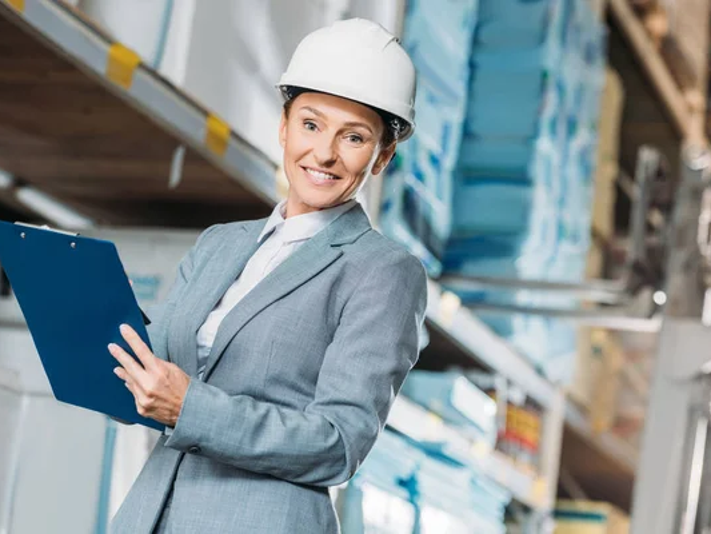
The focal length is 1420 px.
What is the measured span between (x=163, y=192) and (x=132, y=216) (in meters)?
0.30

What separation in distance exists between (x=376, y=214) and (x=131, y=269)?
76cm

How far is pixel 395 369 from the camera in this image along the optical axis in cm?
165

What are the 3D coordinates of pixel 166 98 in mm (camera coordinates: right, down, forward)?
(-387, -345, 2906)

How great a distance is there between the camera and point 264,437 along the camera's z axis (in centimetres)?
157

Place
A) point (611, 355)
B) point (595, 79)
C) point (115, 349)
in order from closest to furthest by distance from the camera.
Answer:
point (115, 349) < point (595, 79) < point (611, 355)

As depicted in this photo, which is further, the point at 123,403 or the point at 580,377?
the point at 580,377

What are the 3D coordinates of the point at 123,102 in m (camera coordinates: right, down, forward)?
(-0.50, -0.35, 3.05)

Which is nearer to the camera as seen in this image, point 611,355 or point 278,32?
point 278,32

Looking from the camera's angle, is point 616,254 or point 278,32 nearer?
point 278,32

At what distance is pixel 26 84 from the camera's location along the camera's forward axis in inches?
119

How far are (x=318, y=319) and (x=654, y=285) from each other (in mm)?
3845

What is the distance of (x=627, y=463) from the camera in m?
7.77

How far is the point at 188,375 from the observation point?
1.60m

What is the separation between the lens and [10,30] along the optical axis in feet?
8.64

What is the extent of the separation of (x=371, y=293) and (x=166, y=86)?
1.36 m

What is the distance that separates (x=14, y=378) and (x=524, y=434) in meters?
3.57

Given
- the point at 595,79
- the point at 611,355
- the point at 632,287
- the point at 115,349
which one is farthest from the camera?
the point at 611,355

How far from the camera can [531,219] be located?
5.16 m

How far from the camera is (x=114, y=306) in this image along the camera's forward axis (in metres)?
1.58

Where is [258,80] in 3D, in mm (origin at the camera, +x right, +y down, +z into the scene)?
(-222, -424, 3246)

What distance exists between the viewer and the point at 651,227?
593cm

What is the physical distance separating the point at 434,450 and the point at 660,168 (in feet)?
5.57
